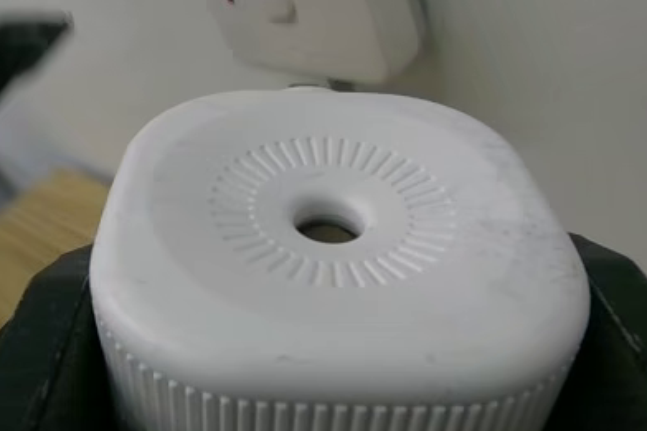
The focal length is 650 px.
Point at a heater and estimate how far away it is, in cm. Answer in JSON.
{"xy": [332, 248], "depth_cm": 7.5}
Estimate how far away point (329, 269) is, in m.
0.071
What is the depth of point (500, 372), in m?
0.061
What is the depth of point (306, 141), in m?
0.093
